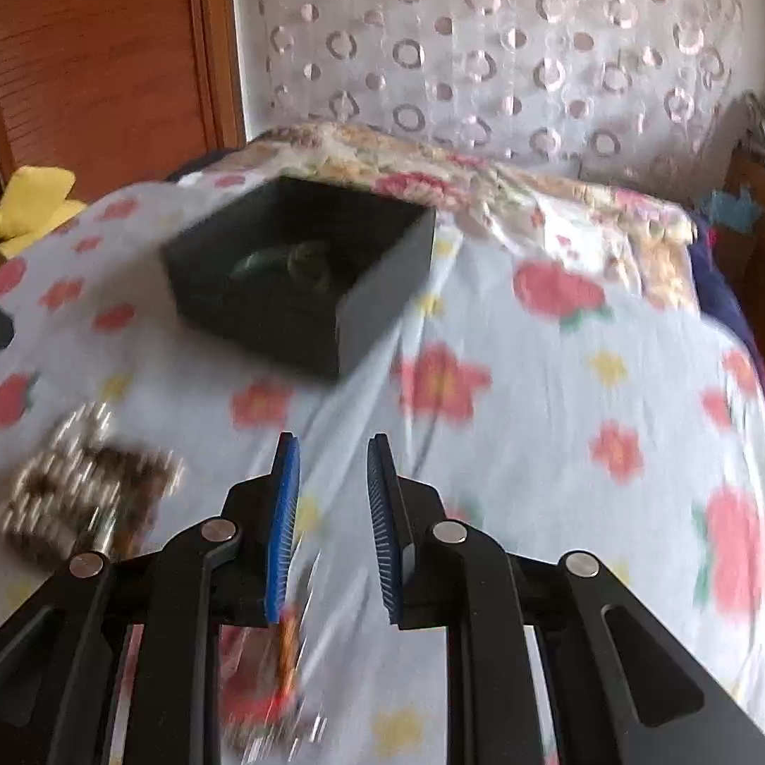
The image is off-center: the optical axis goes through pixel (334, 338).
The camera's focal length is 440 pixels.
Input: where is the yellow plush relative to the camera? answer as x, y, z in mm, using x right, y down, z forward.
Output: (-490, -226, 567)
